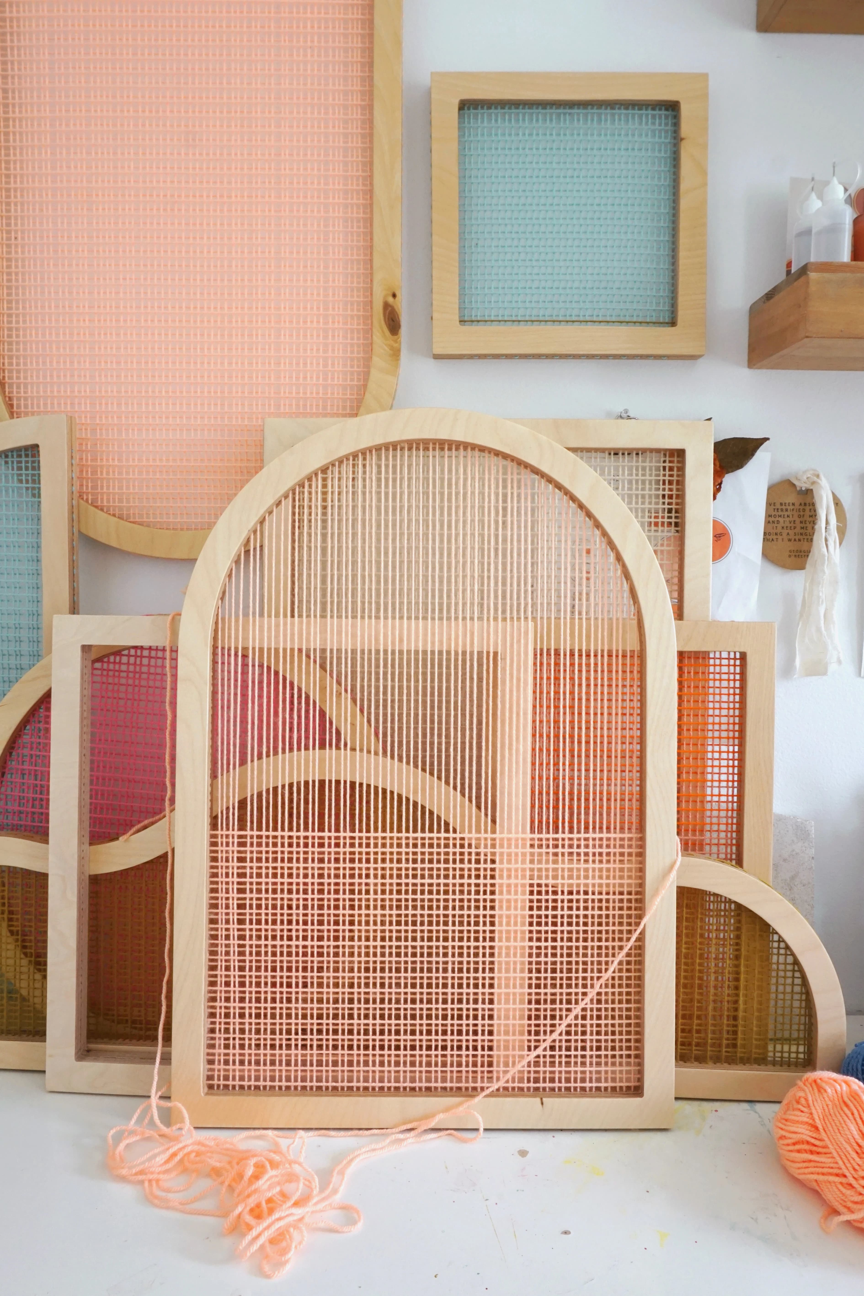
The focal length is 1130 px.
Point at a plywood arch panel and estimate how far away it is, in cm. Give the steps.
Position in the image: (499, 684)
Edge pixels: (411, 415), (494, 1120)
Apparent size = sqrt((494 - 411)**2 + (1120 - 415)**2) = 710 px
Physical size ~ 53.2 cm
Depth = focal length * physical size / apparent size = 1130 * 53.2 / 710 = 84.7 cm
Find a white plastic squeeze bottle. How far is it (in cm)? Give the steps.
Position in the image: (833, 226)
Edge pixels: (830, 259), (836, 167)
Apparent size = sqrt((836 - 830)**2 + (259 - 167)**2) = 92 px
Physical size ~ 7.7 cm
Depth = focal length * physical size / apparent size = 1130 * 7.7 / 92 = 94.6 cm
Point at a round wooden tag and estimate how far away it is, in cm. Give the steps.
Position in the image: (793, 524)
Edge pixels: (782, 565), (802, 491)
Apparent size = sqrt((802 - 782)**2 + (565 - 491)**2) = 77 px
Physical size ~ 7.1 cm
Depth = focal length * physical size / apparent size = 1130 * 7.1 / 77 = 104.2 cm
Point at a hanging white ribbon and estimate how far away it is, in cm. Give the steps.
Position in the image: (820, 585)
Edge pixels: (817, 673), (820, 473)
Apparent size = sqrt((820 - 817)**2 + (673 - 473)**2) = 200 px
Physical size ~ 18.3 cm
Depth = focal length * physical size / apparent size = 1130 * 18.3 / 200 = 103.4 cm
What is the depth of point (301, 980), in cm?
85.1
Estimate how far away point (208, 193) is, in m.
1.00
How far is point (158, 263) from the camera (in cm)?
100.5
